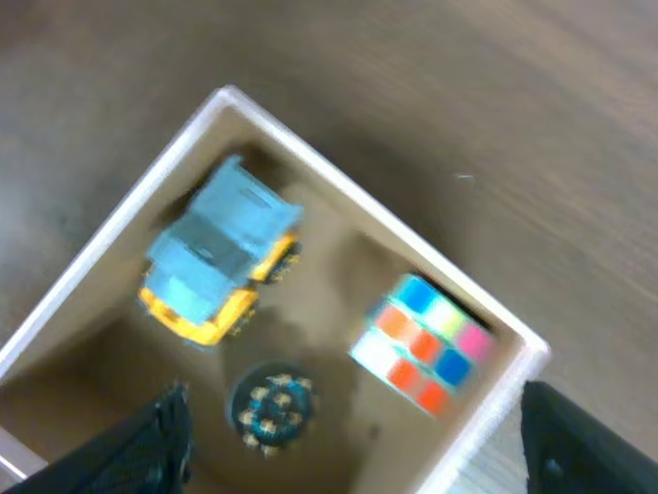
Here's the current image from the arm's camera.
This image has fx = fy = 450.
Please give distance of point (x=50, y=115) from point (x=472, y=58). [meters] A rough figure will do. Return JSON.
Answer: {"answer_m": 0.29}
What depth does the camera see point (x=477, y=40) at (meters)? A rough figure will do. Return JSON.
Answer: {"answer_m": 0.31}
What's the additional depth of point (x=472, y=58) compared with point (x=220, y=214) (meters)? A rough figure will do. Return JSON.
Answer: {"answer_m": 0.07}
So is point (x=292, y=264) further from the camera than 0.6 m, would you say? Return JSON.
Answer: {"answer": false}
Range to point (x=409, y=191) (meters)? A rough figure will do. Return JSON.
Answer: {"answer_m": 0.31}
